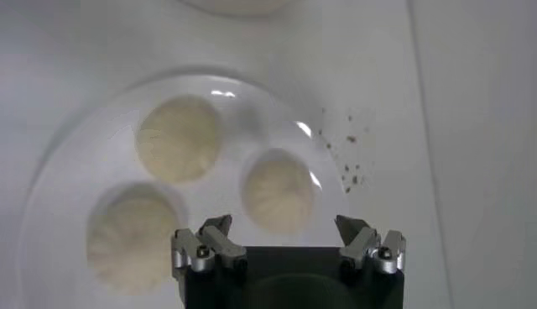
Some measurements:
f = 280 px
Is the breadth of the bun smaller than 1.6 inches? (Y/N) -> N
